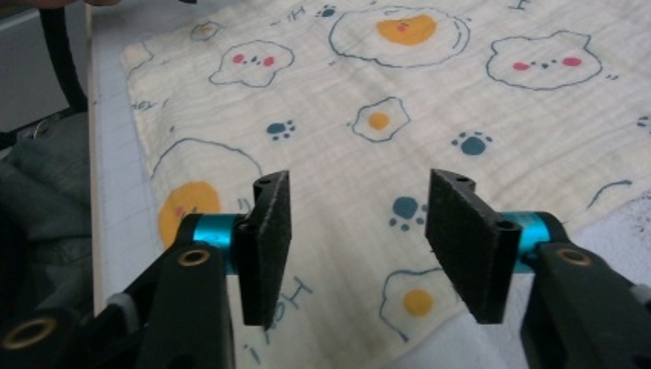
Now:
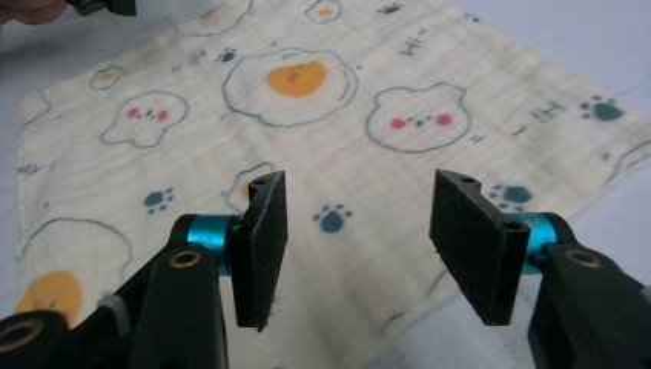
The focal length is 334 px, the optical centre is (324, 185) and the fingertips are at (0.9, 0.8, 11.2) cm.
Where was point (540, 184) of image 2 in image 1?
out of view
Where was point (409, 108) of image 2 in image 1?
[529, 54]
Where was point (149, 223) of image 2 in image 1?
[275, 148]
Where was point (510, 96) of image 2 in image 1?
[642, 38]
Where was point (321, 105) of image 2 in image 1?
[436, 52]
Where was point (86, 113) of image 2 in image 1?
[190, 59]
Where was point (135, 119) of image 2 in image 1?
[241, 64]
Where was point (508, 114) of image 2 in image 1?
[643, 55]
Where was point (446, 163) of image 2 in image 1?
[583, 98]
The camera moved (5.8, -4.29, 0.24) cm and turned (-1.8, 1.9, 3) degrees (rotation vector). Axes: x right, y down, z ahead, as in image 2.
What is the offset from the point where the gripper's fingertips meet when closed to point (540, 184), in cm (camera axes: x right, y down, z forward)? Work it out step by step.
Same point in image 1: out of view, so can't triangulate
Estimated depth ≈ 14.6 cm
Right of the camera = (x − centre x) × depth ÷ focal length = (540 − 324) × 14.6 ÷ 334 = 9.4 cm
Down from the camera = (y − centre y) × depth ÷ focal length = (184 − 185) × 14.6 ÷ 334 = 0.0 cm
From the fingertips = (right, down, depth) − fingertips = (9.4, 0.0, 14.6) − (0.9, 0.8, 11.2) = (8.5, -0.8, 3.4) cm
Is that point where the fingertips would close? no
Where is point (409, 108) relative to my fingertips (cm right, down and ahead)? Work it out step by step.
Same point in image 1: (529, 54)
Lens distortion: small
With the camera's turn undone = (529, 54) rotated by (1.8, -1.9, -3) degrees = (509, 34)
Shift in x = 509 − 409 = 100 px
Pixels from centre = 509 − 324 = 185 px
Depth = (focal length × move right − pixels from centre × move ahead) ÷ shift = (334 × 5.8 − 185 × 0.24) ÷ 100 = (1937.2 − 44.4) ÷ 100 = 1892.8 ÷ 100 = 18.9 cm
Right of the camera = (x − centre x) × depth ÷ focal length = (409 − 324) × 18.9 ÷ 334 = 4.8 cm
Down from the camera = (y − centre y) × depth ÷ focal length = (108 − 185) × 18.9 ÷ 334 = -4.4 cm
From the fingertips = (right, down, depth) − fingertips = (4.8, -4.4, 18.9) − (0.9, 0.8, 11.2) = (3.9, -5.2, 7.7) cm
Is that point where the fingertips would close? no
